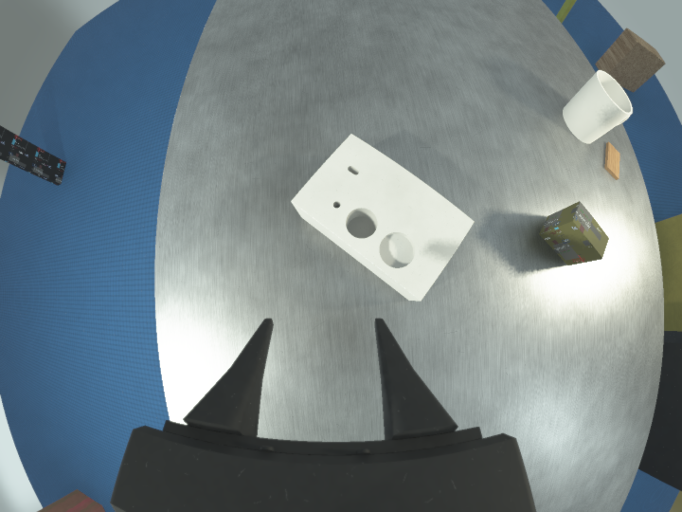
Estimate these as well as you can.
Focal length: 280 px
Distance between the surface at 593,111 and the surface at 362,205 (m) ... 0.38
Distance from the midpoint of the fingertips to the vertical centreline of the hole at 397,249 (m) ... 0.08
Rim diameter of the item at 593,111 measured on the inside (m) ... 0.07
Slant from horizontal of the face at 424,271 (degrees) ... 0
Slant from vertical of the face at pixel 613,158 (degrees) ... 89
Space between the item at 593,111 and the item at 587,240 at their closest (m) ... 0.18
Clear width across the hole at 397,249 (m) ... 0.03
